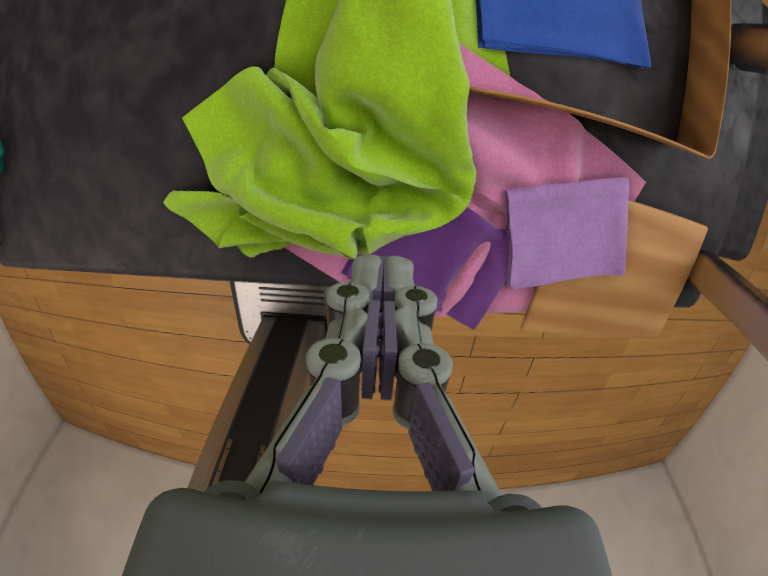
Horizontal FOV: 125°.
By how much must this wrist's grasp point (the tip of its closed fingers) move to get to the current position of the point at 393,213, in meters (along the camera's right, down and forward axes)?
(0.009, -0.068, 0.157)

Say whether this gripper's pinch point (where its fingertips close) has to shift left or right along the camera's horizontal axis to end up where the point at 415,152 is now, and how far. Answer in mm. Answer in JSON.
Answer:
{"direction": "right", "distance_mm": 26}

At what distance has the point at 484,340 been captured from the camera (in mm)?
1447

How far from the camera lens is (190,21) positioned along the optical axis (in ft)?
0.750

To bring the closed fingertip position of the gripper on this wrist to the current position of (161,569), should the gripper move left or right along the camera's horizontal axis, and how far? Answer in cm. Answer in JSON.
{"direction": "left", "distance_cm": 2.9}

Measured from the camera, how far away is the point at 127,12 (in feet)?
0.693

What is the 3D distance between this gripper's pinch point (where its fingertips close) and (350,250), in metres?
0.137

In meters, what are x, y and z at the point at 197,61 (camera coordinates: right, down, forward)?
(-0.176, -0.214, 0.251)

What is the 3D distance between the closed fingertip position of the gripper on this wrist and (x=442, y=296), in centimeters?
23.6

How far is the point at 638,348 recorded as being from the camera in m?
1.482

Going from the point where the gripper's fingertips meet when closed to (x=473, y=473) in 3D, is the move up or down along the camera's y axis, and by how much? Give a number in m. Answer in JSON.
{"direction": "down", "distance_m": 0.035}

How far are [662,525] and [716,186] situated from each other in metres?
3.027

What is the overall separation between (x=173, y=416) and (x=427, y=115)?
230.7cm

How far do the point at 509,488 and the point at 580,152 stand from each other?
260.5 centimetres

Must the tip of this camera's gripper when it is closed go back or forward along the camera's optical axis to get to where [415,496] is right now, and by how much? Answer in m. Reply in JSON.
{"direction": "back", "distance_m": 0.089}

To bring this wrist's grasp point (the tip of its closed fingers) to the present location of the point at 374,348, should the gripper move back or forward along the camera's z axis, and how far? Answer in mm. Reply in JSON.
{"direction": "back", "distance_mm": 42}

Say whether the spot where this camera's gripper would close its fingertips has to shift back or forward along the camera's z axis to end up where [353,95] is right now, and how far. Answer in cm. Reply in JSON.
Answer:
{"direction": "forward", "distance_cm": 8.8}

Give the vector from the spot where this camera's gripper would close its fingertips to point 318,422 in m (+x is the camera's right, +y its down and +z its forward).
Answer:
(-0.014, 0.027, -0.064)

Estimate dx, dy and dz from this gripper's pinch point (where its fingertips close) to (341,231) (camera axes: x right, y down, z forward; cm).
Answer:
(-3.1, -4.7, 12.1)

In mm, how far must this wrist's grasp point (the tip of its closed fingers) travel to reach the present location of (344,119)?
171
